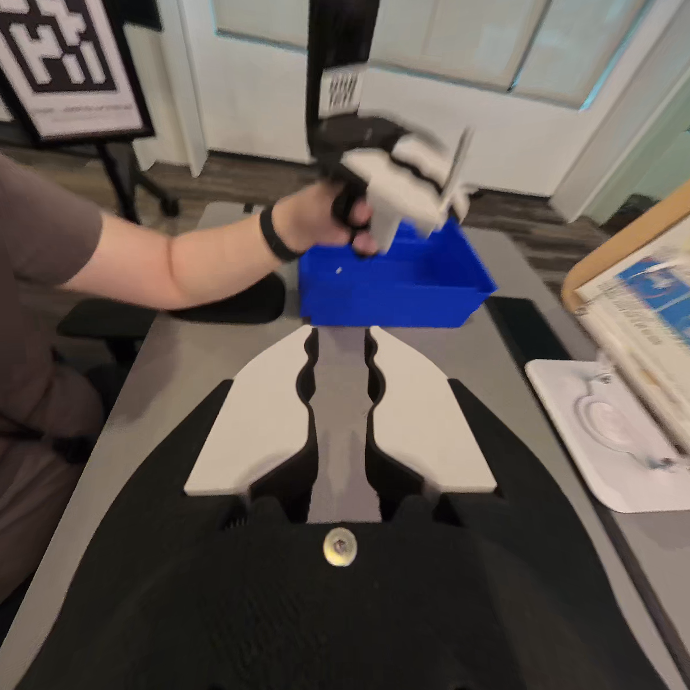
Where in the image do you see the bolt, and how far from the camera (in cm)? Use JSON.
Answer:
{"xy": [458, 160], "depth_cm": 15.9}

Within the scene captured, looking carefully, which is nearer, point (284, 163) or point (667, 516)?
point (667, 516)

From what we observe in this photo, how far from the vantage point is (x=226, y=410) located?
3.27 inches

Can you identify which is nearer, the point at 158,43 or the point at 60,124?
the point at 60,124

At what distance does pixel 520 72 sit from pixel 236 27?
6.986ft

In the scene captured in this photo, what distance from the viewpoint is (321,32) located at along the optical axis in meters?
0.190

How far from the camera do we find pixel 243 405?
8.5 cm

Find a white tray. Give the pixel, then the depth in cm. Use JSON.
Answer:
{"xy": [597, 429], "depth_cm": 41.3}

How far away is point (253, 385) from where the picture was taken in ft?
0.303

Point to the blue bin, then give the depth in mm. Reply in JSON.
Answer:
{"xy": [392, 298], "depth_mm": 429}

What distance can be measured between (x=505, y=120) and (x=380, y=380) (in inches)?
131.04

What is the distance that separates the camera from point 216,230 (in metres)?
0.362

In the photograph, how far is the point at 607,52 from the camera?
2.210m

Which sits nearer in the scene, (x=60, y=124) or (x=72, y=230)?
(x=72, y=230)

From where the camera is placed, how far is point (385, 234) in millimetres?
218

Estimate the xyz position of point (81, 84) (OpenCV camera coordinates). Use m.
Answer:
(-0.547, -0.540, 0.601)

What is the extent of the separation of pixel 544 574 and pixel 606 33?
11.967 ft

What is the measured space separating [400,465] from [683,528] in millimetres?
529

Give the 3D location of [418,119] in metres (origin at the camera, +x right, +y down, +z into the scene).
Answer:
(0.613, -1.876, 2.404)

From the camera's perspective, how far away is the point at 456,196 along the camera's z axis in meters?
0.184
